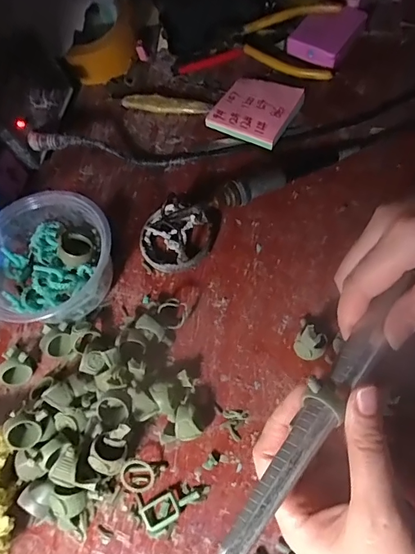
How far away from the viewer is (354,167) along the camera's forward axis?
1.309 ft

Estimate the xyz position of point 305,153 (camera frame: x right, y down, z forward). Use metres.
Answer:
(0.098, -0.123, 0.422)

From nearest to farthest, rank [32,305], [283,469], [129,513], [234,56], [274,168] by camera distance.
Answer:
[283,469], [129,513], [32,305], [274,168], [234,56]

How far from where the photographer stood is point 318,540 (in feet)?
0.686

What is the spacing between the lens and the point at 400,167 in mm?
397

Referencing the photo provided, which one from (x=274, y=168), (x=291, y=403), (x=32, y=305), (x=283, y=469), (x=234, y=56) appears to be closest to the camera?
(x=283, y=469)

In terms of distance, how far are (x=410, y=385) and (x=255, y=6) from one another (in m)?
0.433

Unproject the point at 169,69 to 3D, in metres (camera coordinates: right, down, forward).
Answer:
(-0.042, -0.237, 0.493)

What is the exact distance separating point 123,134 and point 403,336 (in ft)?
1.192

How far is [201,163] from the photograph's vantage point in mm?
429

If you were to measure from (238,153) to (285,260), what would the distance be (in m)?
0.130

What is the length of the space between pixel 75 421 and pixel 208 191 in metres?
0.234

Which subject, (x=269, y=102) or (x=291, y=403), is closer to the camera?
(x=291, y=403)

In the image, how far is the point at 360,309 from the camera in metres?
0.244

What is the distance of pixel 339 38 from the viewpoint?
0.487 m

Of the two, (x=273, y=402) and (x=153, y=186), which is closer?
(x=273, y=402)

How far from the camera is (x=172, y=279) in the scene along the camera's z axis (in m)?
0.384

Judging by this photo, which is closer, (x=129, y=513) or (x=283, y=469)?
(x=283, y=469)

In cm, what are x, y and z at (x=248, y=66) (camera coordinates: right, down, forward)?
(4.7, -23.6, 47.8)

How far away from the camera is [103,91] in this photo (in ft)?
1.623

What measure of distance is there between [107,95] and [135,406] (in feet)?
1.154

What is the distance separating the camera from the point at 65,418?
12.77 inches

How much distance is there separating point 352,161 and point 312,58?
0.139m
